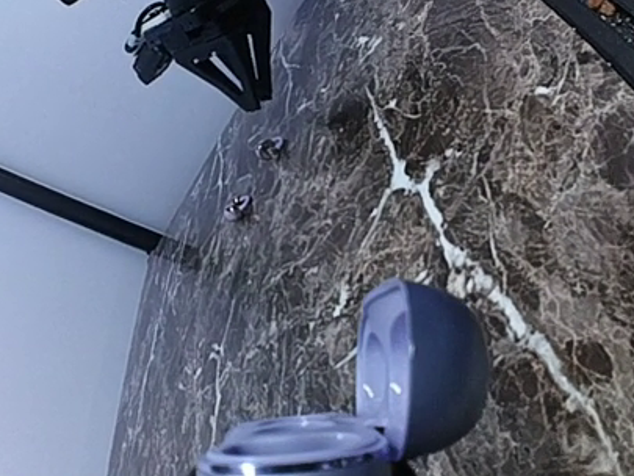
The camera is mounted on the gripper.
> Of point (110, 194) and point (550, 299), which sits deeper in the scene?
It would be point (110, 194).
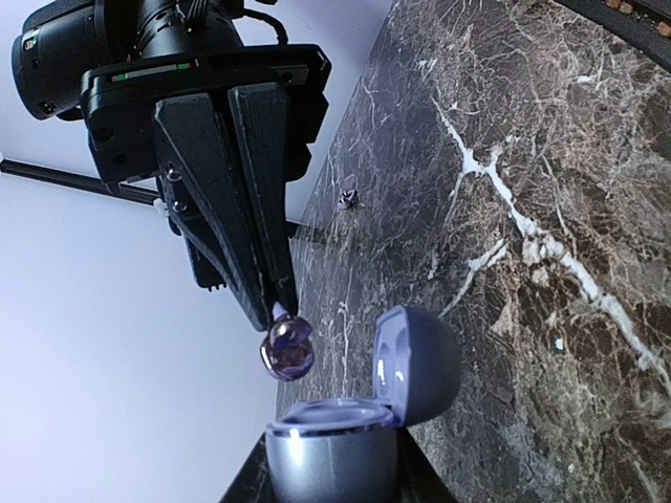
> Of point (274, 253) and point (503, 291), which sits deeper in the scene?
It would be point (503, 291).
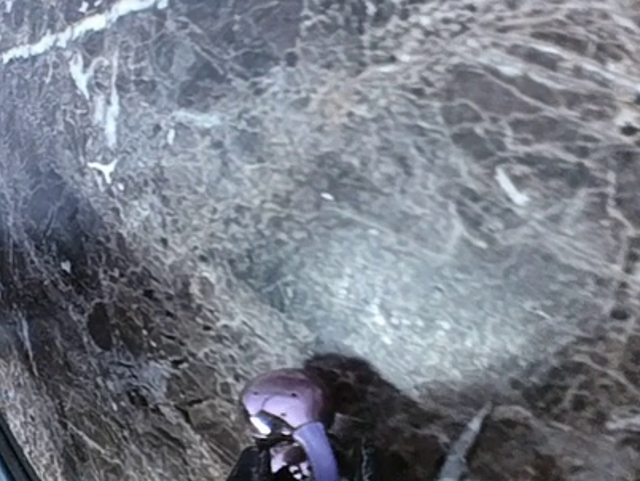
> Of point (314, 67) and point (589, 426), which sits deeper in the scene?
It would be point (314, 67).
